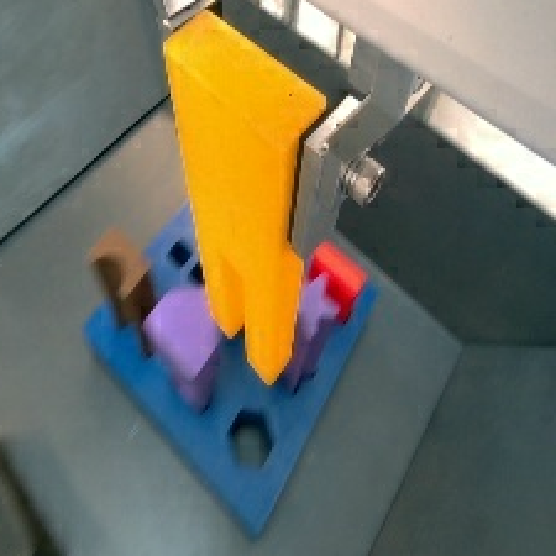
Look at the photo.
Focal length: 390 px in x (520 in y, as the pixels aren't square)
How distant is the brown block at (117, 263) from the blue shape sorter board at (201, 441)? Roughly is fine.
6 inches.

